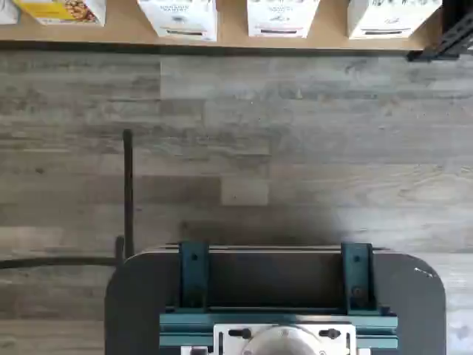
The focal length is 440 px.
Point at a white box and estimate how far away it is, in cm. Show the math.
Location: (373, 18)
Edges: (347, 19), (426, 19)
Apparent span = 426 - 347 = 79 px
Actual span: about 15.0 cm
Depth = focal length * actual span / apparent span = 440 * 15.0 / 79 = 83.5 cm
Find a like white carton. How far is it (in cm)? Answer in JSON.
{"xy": [178, 18], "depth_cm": 80.9}
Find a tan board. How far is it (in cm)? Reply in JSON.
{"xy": [127, 26], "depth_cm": 92.9}
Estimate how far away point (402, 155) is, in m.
0.978
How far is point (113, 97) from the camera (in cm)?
100.2
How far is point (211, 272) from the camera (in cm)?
66.7
